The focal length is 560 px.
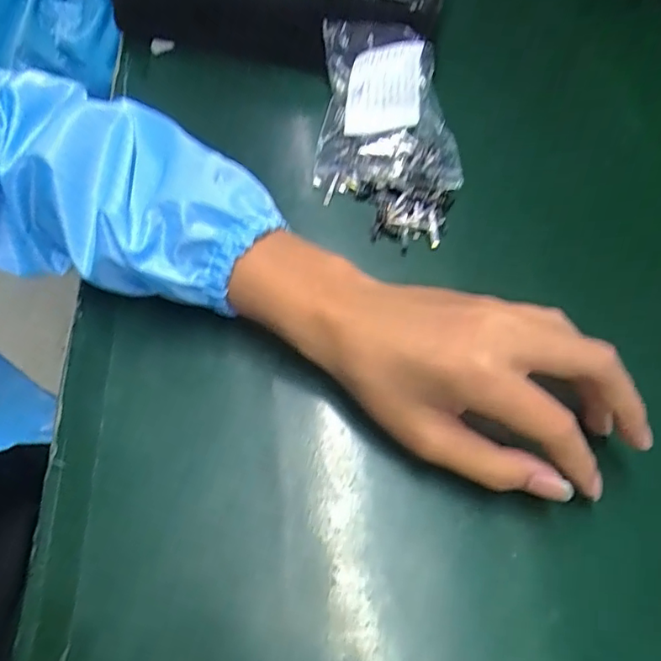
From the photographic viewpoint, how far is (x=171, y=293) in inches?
11.56

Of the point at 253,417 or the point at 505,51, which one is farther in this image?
the point at 505,51

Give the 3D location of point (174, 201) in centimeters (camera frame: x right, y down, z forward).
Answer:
(-7.6, -6.3, 27.4)

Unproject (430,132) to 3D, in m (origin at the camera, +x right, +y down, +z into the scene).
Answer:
(0.067, -0.133, 0.376)

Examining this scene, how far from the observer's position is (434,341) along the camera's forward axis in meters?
0.240

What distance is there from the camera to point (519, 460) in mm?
244

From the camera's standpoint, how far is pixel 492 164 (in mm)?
593

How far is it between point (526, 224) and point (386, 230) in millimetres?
385

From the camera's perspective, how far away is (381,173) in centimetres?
35.6

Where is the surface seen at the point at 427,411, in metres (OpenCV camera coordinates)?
(0.043, 0.036, 0.248)

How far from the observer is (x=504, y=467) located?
0.244 metres

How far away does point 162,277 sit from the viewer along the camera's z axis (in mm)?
282

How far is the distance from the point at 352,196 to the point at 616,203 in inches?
15.36

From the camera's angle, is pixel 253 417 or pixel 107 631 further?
pixel 253 417

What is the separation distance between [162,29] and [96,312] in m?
0.283

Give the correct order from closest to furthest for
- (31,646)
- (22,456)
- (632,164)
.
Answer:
1. (31,646)
2. (22,456)
3. (632,164)

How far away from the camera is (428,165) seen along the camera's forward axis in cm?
36.6

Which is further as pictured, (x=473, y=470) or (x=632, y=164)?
(x=632, y=164)

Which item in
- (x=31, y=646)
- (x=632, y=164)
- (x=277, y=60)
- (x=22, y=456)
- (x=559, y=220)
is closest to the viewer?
(x=31, y=646)

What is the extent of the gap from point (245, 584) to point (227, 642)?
0.075 ft

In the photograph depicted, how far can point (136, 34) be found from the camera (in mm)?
456

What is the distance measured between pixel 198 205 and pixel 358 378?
11.5 cm

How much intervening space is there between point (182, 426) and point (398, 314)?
121 millimetres
